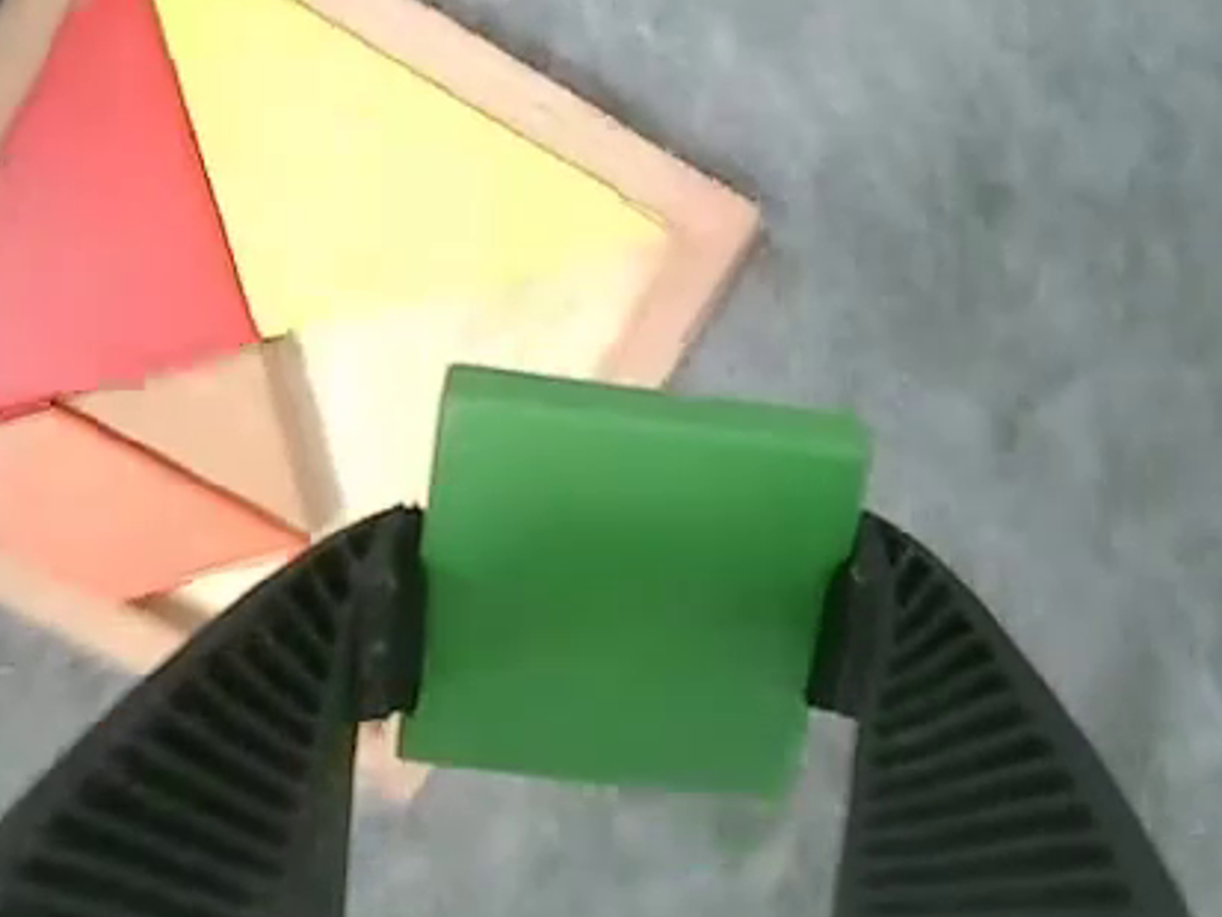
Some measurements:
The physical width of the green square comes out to 39mm.
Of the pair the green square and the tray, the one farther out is the tray.
